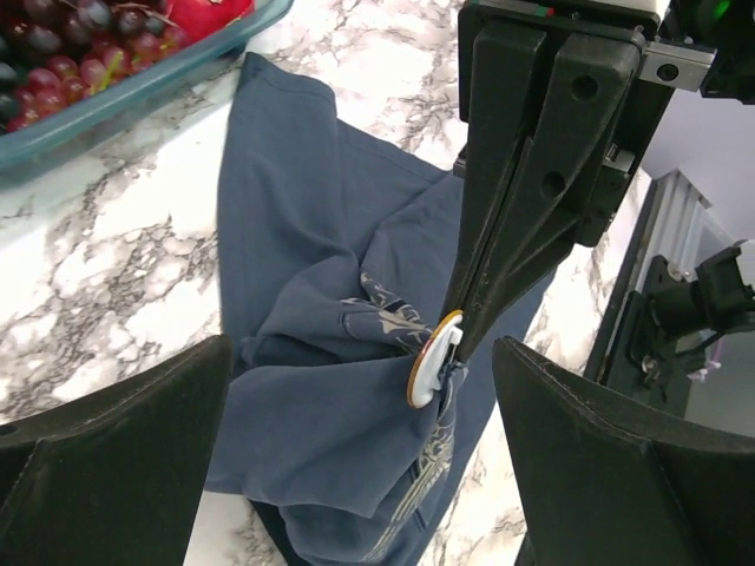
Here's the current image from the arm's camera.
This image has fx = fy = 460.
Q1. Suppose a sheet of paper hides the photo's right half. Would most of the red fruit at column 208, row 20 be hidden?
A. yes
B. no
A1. B

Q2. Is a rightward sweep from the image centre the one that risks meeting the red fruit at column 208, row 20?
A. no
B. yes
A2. A

